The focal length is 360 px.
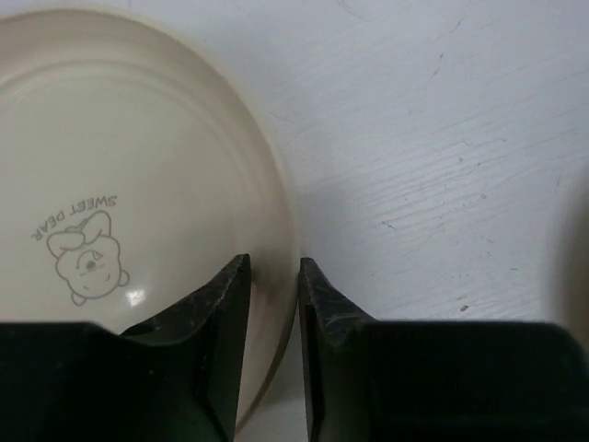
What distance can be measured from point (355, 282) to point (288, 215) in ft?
0.13

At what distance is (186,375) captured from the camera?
6.1 cm

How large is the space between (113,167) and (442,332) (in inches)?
6.03

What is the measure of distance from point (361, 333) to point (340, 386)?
0.056 feet

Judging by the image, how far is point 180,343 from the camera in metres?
0.06

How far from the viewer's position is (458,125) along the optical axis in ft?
0.48

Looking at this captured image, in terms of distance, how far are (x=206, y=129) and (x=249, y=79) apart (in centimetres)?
3.0

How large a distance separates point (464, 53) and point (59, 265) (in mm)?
192

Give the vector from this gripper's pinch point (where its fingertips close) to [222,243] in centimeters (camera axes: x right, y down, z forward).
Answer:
(-2.2, -0.9, 0.2)

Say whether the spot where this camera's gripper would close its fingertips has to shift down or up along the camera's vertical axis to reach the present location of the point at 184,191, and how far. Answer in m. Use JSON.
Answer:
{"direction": "up", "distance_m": 0.030}

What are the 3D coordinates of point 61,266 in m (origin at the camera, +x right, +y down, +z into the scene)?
(-0.097, 0.018, 0.153)

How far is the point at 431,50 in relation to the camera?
149 millimetres

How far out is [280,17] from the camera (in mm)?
157

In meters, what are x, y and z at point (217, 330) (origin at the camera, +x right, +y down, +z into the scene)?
(-0.016, 0.025, 0.085)

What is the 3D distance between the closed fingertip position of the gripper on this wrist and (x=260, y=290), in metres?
0.01

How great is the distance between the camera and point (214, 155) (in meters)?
0.15

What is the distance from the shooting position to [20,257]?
0.510 feet

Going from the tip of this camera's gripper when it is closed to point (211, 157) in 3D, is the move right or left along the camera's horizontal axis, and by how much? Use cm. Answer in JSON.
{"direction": "left", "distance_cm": 2.6}

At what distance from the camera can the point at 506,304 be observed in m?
0.14

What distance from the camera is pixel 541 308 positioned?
0.14 meters

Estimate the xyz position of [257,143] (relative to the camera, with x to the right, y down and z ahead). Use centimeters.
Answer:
(-1.2, -3.3, 14.9)

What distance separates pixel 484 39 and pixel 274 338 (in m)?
0.15
